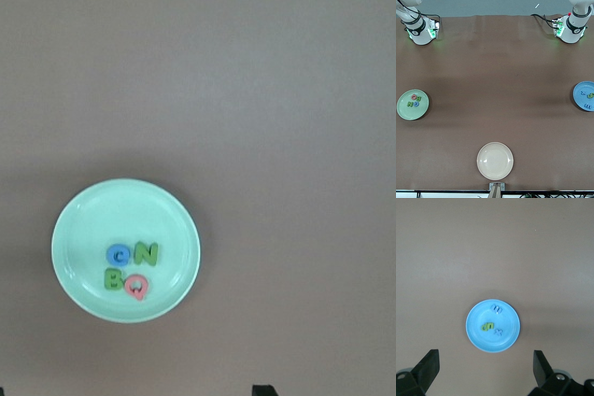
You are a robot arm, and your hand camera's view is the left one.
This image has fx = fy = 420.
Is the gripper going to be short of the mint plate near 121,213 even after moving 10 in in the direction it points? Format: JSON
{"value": true}
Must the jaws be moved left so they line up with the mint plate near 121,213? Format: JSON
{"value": true}
